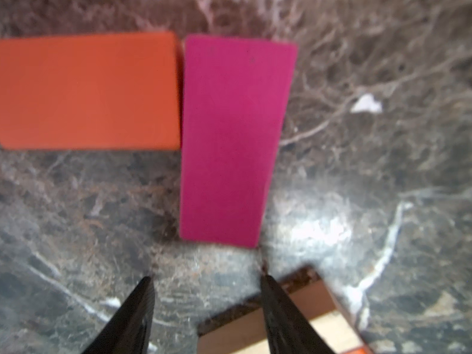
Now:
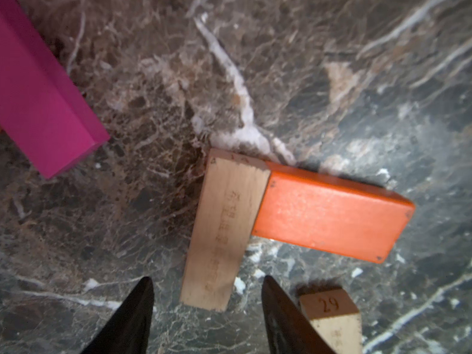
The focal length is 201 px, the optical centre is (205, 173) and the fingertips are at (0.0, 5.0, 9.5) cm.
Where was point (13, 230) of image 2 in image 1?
[71, 217]
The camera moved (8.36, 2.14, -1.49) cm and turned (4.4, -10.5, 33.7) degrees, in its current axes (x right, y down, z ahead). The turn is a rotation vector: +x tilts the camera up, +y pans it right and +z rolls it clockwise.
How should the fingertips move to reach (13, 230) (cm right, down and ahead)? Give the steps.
Match in image 1: (71, 217)
Lens distortion: small
Corrected for the turn = (71, 217) rotated by (-4.4, 10.5, -33.7) degrees = (161, 282)
Disparity in x = 161 - 13 = 148 px
Pixels from centre = 161 - 205 = -44 px
Depth = (focal length * move right - pixels from centre * move ahead) / disparity = (201 * 8.36 - (-44) * (-1.49)) / 148 = (1680.36 - 65.56) / 148 = 1614.8 / 148 = 10.9 cm
Right of the camera ~ -10.4 cm
Down from the camera ~ 2.9 cm
From the fingertips = (right, down, depth) - fingertips = (-10.4, 2.9, 10.9) - (0.0, 5.0, 9.5) = (-10.4, -2.1, 1.4) cm
Would closing now pinch that exact spot? no
